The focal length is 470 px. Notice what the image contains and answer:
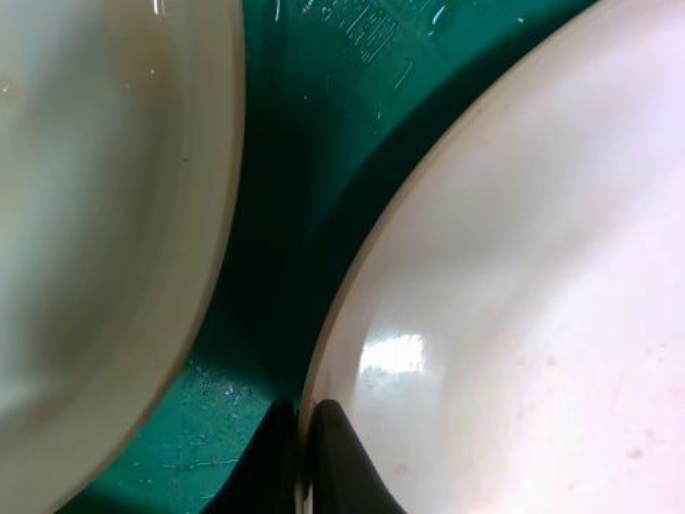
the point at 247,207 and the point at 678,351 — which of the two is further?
the point at 678,351

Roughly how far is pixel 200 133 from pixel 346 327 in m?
0.047

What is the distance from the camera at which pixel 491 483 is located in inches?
4.53

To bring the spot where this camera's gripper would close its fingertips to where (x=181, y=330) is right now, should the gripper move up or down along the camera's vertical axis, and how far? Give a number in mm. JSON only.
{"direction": "up", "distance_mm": 20}

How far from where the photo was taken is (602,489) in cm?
12.1

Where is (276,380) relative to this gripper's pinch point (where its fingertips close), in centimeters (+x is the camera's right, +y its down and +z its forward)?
(-0.6, -0.7, 0.6)

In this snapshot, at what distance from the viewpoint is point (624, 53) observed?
0.086 meters

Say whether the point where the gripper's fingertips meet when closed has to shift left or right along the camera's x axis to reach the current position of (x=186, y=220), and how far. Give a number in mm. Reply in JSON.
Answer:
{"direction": "left", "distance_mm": 20}

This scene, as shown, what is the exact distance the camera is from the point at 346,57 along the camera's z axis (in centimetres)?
8.2

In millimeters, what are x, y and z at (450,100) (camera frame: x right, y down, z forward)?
(20, -29, 87)

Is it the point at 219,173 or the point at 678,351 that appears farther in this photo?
the point at 678,351

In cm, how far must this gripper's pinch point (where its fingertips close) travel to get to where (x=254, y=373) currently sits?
1.4

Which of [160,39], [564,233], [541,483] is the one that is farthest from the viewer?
[541,483]

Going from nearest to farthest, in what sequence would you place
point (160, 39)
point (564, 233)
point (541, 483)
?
point (160, 39)
point (564, 233)
point (541, 483)

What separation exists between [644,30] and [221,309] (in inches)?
3.65

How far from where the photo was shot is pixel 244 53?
0.078m

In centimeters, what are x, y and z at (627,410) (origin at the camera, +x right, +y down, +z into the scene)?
(6.8, 3.7, 11.5)

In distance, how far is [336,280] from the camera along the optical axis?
0.095 metres

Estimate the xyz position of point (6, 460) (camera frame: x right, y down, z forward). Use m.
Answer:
(-0.069, 0.042, 0.089)

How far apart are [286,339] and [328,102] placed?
48 mm

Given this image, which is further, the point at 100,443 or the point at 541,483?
the point at 541,483

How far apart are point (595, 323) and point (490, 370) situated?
25 millimetres

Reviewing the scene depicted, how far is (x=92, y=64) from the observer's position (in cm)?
7.4

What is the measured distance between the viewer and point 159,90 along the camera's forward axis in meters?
0.076

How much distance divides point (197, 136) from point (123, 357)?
0.046m

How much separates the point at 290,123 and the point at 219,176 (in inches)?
0.63

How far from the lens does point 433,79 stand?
0.279 ft
